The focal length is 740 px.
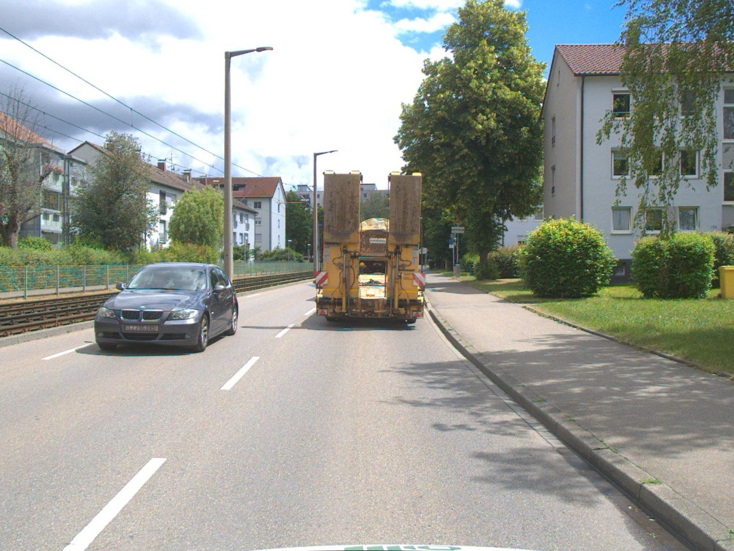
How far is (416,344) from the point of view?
13.8 metres

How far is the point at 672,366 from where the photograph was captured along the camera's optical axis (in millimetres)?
10037

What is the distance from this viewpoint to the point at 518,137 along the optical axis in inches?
1697

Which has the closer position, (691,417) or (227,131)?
(691,417)

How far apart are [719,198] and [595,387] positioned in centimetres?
2909

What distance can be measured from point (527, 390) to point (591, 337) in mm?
5488

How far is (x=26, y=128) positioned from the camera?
33474 millimetres

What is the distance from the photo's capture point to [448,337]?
49.8 ft

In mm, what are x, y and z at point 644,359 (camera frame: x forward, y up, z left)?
(10699, -1153, -4005)

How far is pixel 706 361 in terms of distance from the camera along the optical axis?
10.0m

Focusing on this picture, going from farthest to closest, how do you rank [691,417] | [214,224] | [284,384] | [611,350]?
[214,224], [611,350], [284,384], [691,417]

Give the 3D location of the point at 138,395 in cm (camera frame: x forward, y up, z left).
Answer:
(815, -125, 252)

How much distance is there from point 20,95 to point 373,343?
88.3 ft

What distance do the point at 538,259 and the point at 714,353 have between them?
15152 millimetres

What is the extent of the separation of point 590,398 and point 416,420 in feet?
6.59

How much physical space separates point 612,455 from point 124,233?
132 ft

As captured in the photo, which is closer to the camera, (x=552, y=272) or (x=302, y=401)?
(x=302, y=401)

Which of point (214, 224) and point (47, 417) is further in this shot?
point (214, 224)

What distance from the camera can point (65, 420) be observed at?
6.90 meters

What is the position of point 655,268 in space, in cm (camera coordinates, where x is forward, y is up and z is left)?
(2538, 23, -987)

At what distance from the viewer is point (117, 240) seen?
144ft

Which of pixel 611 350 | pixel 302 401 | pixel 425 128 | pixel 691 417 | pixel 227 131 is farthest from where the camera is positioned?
pixel 425 128

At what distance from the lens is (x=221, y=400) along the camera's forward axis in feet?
25.8
